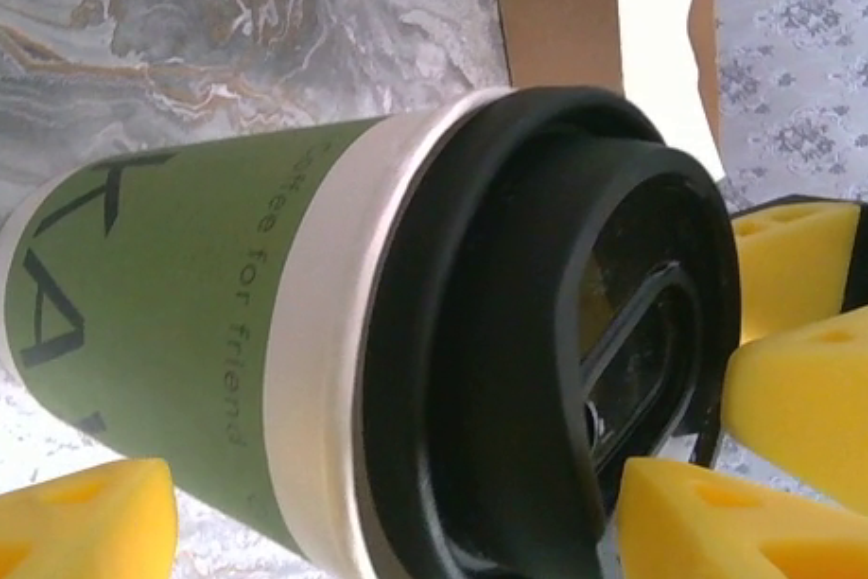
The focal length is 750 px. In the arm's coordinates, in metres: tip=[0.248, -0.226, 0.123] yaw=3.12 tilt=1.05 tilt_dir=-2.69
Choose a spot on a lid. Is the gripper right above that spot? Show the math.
Lid: at (566, 354)
Going straight down, the gripper lands at: (396, 500)
Offset right in the image ~ 0.004 m
Offset up in the image ~ 0.020 m
Image right, in the arm's axes = (cos(yaw), sin(yaw)) = (cos(3.12), sin(3.12)) = (-1.000, 0.022)
Image up, in the arm's axes = (-sin(yaw), cos(yaw)) = (-0.022, -1.000)
Move = offset right * image right + offset up * image up = 0.004 * (-1.000, 0.022) + 0.020 * (-0.022, -1.000) = (-0.004, -0.020) m
Goal = tip + move = (0.248, -0.226) + (-0.004, -0.020) = (0.244, -0.246) m
Length of the move = sqrt((-0.004)**2 + (-0.020)**2) = 0.02040 m
Lined up (within 0.02 m)? 0.02040 >= 0.02, so no
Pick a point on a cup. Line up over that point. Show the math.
Cup: at (190, 315)
Going straight down, the gripper lands at: (396, 500)
Offset right in the image ~ -0.004 m
Offset up in the image ~ 0.021 m
Image right, in the arm's axes = (cos(yaw), sin(yaw)) = (cos(3.12), sin(3.12)) = (-1.000, 0.022)
Image up, in the arm's axes = (-sin(yaw), cos(yaw)) = (-0.022, -1.000)
Move = offset right * image right + offset up * image up = -0.004 * (-1.000, 0.022) + 0.021 * (-0.022, -1.000) = (0.004, -0.021) m
Goal = tip + move = (0.248, -0.226) + (0.004, -0.021) = (0.252, -0.247) m
Length of the move = sqrt(0.004**2 + (-0.021)**2) = 0.021 m
Lined up already (within 0.02 m)? 0.021 >= 0.02, so no
